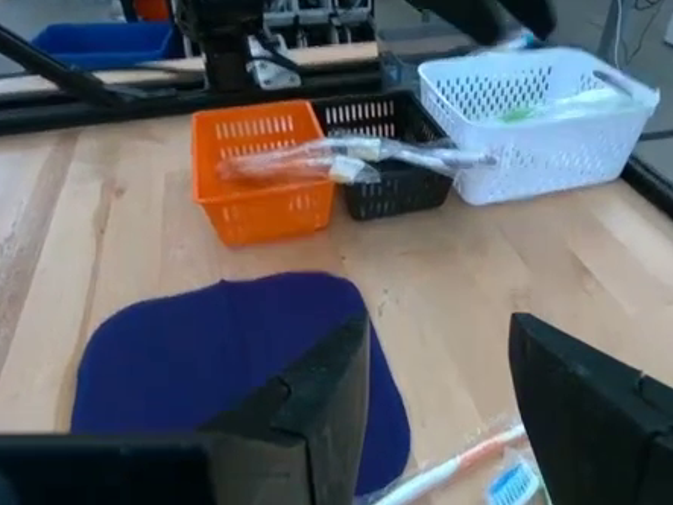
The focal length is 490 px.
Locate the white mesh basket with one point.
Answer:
(532, 117)

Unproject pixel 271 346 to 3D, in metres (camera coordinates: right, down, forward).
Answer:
(-0.042, 0.062, 0.336)

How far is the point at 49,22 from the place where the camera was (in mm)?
3123

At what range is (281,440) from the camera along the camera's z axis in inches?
2.24

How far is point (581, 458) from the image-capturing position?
7.0cm

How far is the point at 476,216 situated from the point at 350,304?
15.3 cm

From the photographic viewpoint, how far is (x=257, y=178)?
46.7cm

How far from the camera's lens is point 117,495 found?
38 mm

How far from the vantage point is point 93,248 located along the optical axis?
426 millimetres

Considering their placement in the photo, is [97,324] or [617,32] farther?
[617,32]

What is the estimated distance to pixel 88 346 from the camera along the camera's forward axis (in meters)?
0.347

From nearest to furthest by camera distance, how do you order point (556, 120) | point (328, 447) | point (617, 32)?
point (328, 447) < point (556, 120) < point (617, 32)

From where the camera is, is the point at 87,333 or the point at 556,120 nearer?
the point at 87,333

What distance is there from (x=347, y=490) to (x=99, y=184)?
0.490m

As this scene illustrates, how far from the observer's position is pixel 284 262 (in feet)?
1.312

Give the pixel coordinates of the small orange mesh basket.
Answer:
(263,213)

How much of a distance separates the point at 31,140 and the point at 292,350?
0.431 meters

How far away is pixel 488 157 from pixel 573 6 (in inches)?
158.70

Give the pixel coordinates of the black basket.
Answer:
[388,178]

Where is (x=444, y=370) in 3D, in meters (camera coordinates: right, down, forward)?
(0.070, 0.076, 0.313)
